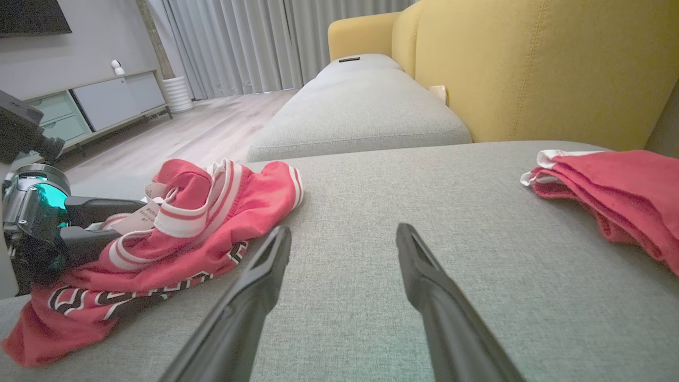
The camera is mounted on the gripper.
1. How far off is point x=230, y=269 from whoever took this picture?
8.3 inches.
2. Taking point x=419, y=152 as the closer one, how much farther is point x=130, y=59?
87.4 inches.
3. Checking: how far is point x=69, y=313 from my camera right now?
6.4 inches.
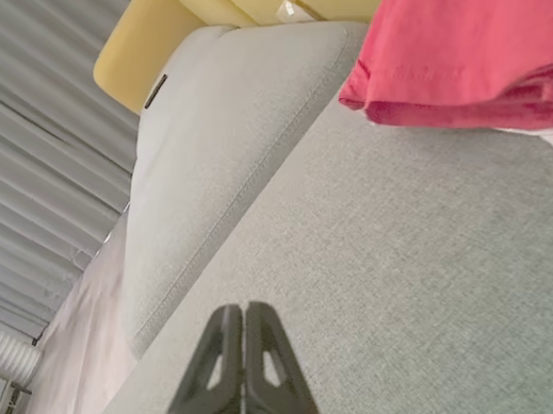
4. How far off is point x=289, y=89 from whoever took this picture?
27.1 inches.
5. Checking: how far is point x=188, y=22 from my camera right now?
109.8 inches.
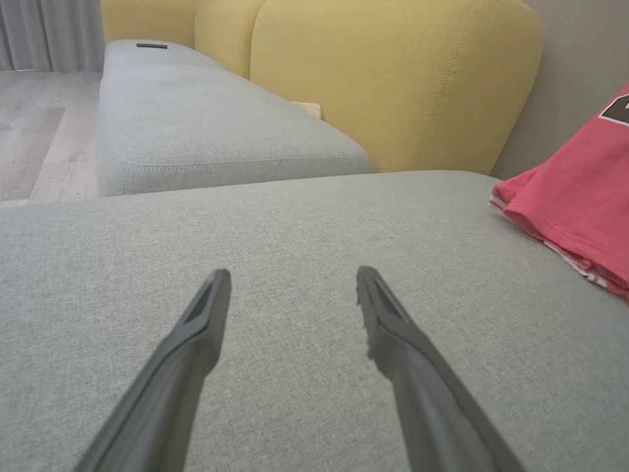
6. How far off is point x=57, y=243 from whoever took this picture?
9.4 inches.
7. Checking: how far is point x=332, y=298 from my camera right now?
9.2 inches.
